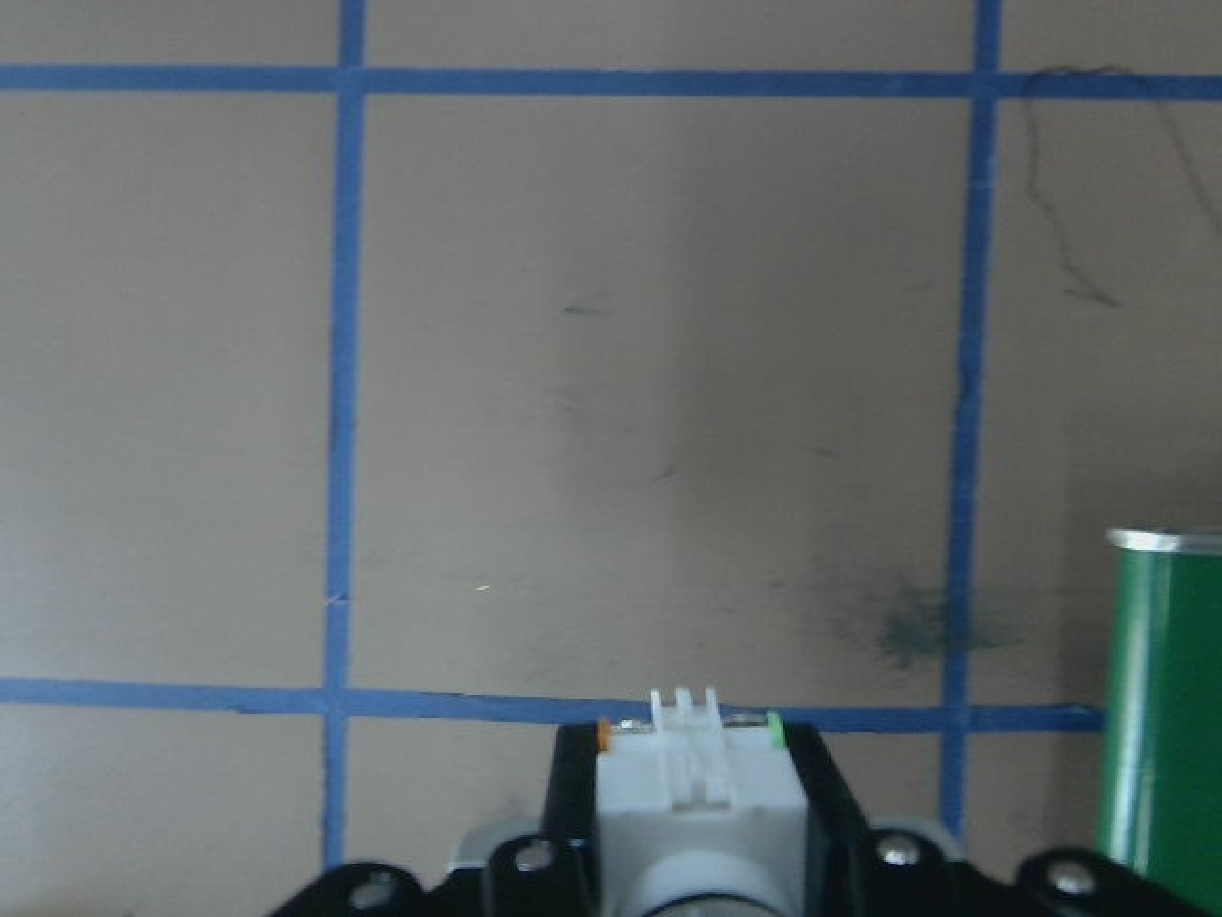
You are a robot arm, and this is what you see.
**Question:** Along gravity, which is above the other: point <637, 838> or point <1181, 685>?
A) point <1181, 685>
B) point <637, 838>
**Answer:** B

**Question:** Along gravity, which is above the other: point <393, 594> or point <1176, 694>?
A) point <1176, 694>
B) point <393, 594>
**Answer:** A

